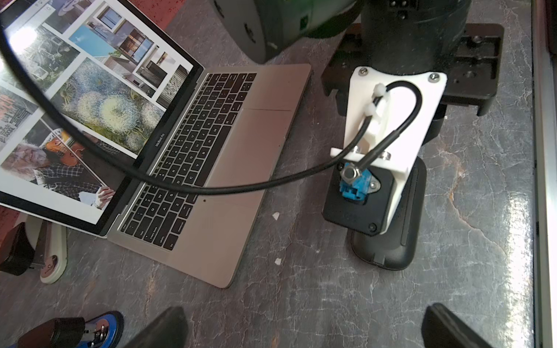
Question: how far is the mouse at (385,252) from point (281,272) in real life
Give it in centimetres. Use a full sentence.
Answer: A string stretched from point (281,272) to the mouse at (385,252) would measure 10.8cm.

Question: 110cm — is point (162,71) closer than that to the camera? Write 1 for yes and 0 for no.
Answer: 1

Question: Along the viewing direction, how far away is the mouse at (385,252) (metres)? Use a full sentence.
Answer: The distance between the lens and the mouse at (385,252) is 0.195m.

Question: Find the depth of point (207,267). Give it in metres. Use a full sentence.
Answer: Point (207,267) is at a depth of 0.281m.

